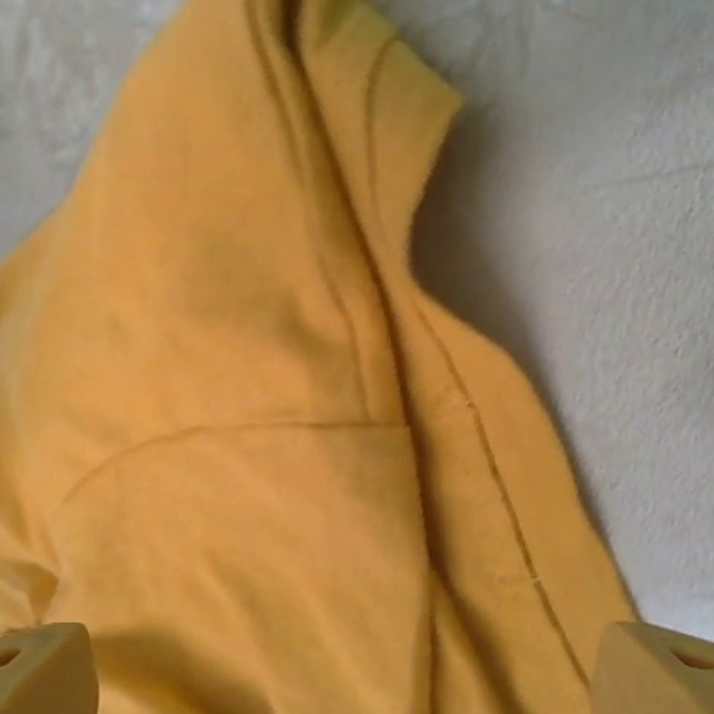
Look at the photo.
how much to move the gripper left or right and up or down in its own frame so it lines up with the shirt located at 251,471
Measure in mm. 22 millimetres left, 21 millimetres down
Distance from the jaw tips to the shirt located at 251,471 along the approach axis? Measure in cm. 7.6 centimetres
